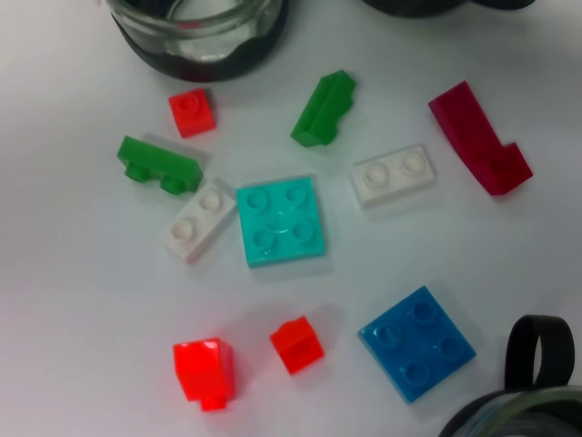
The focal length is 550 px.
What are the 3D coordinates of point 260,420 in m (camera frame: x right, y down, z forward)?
(-0.014, 0.074, 0.208)

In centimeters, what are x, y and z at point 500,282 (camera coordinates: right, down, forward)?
(8.2, 2.4, 22.2)

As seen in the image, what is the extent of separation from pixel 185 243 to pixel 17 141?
91 millimetres

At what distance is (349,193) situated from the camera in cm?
23.4

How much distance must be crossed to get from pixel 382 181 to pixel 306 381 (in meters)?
0.09

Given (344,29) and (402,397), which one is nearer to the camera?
(402,397)

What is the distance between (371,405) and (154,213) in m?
0.12

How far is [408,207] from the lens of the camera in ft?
0.76

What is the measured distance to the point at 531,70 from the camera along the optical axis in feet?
0.82

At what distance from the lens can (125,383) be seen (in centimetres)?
21.3

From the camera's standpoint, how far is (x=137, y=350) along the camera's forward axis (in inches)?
8.51

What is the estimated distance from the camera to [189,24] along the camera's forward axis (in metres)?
0.21

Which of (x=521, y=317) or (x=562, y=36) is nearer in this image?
(x=521, y=317)

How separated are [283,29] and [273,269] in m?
0.11

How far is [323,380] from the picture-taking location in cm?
21.2

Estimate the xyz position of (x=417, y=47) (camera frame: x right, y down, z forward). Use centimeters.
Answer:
(5.5, -8.0, 25.4)

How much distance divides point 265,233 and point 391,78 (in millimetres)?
93

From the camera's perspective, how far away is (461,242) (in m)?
0.23

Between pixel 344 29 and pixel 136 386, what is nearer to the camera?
pixel 136 386

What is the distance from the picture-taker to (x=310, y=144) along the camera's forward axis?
237mm

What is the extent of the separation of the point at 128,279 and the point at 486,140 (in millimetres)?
158
